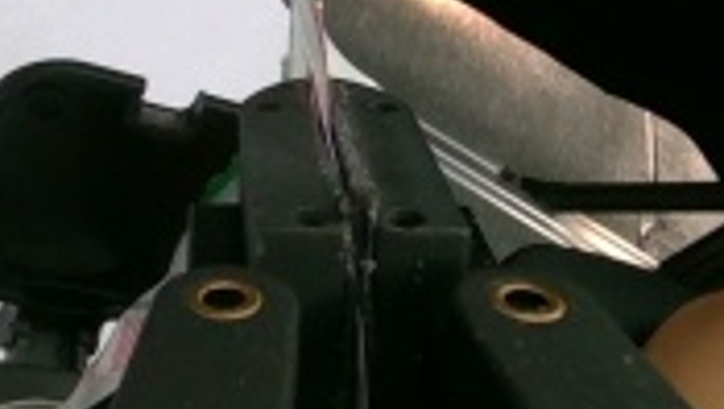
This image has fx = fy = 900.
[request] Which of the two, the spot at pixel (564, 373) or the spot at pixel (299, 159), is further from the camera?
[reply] spot at pixel (299, 159)
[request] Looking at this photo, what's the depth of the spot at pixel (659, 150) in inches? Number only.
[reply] 73.2
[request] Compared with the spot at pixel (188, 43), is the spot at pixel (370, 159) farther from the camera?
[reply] No.
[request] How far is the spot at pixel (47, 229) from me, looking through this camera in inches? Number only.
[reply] 8.0
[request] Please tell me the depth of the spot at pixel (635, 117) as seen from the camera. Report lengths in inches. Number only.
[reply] 74.0
